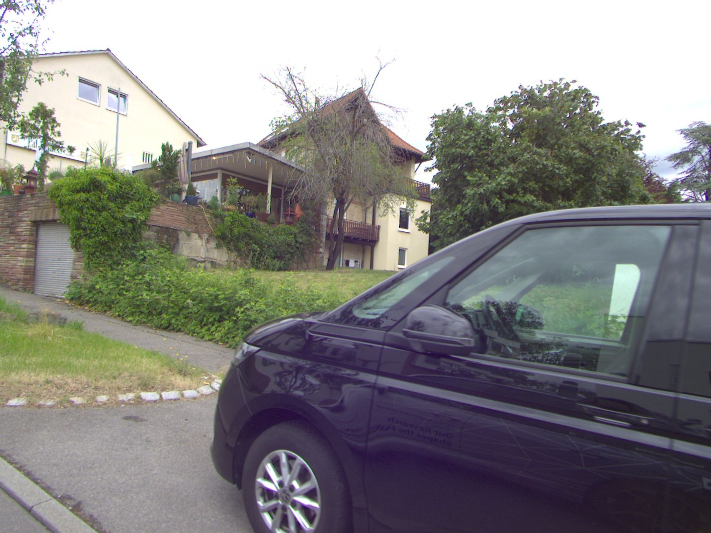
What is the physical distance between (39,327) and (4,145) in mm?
20244

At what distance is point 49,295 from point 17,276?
51.3 inches

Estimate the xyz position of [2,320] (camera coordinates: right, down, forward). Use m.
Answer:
(-5.04, 0.74, 6.29)

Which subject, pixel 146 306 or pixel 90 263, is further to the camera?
pixel 90 263

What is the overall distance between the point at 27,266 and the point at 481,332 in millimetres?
14293

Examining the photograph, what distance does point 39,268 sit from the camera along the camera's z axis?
12.5 m

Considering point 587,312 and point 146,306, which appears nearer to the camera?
point 587,312

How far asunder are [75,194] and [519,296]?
10736mm

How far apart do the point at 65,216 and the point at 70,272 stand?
146 centimetres

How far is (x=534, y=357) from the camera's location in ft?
10.5

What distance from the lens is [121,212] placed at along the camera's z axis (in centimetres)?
1085

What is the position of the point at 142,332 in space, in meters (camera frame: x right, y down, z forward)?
(-3.78, 1.13, 7.81)

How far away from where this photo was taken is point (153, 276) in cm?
971

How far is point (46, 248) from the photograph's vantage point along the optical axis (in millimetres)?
12370

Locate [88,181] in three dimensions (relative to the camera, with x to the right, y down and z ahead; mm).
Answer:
(-6276, -1910, 10430)

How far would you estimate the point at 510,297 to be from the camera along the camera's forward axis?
3.21 metres

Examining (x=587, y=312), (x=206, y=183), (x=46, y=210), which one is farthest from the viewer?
(x=206, y=183)

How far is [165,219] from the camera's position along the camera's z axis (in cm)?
1236

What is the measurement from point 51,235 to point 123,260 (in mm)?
2913

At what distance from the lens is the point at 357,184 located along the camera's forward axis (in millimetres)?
16937

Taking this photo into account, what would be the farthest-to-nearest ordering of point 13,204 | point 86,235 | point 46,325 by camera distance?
point 13,204, point 86,235, point 46,325

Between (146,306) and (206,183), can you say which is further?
(206,183)

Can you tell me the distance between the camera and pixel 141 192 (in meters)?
11.4
